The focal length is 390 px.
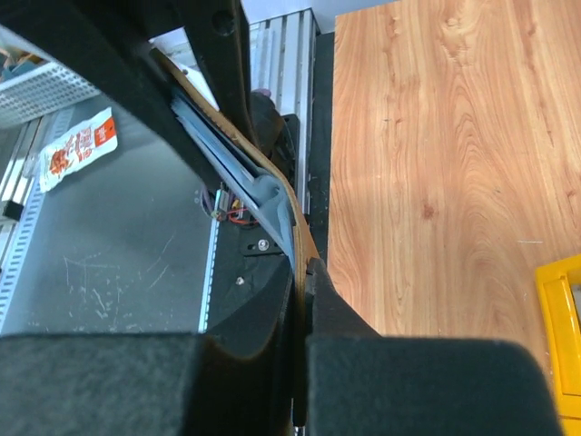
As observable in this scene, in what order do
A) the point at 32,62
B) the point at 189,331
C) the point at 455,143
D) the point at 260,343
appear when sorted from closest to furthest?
the point at 260,343 → the point at 455,143 → the point at 189,331 → the point at 32,62

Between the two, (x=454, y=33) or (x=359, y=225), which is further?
(x=454, y=33)

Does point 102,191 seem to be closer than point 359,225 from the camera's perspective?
No

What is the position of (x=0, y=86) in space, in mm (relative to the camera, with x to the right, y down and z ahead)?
(-475, -216, 674)

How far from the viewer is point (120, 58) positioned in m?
0.134

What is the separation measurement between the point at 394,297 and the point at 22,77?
677 millimetres

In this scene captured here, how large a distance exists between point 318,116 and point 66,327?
1.466 ft

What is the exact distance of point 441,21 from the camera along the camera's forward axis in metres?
0.514

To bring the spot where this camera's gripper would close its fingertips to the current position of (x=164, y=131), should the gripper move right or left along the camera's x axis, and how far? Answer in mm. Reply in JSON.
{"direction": "left", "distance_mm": 56}

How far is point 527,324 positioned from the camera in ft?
1.123

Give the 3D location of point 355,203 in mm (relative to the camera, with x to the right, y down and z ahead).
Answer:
(78, -17, 458)

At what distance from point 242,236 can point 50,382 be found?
462 millimetres

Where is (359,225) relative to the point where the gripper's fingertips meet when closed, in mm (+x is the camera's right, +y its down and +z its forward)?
(75, -10, 295)

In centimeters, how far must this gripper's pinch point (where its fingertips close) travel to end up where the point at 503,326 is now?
29.1

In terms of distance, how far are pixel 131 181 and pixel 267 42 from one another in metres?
0.306

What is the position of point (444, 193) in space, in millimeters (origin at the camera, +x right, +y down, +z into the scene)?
(171, -27, 421)

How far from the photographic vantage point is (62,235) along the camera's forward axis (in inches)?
24.67

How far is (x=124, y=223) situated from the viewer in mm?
585

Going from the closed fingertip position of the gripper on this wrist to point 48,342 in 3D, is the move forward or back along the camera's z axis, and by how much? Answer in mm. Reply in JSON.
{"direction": "back", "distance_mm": 114}

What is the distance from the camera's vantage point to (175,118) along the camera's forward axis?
0.158 m

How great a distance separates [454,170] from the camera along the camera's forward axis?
1.400 ft

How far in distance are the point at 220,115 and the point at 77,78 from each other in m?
0.655

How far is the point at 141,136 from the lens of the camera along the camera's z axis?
647 mm

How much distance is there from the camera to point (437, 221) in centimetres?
41.2

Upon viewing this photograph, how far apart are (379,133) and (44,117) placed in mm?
650

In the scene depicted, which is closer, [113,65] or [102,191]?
[113,65]

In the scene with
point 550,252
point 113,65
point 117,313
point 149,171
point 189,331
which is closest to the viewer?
point 113,65
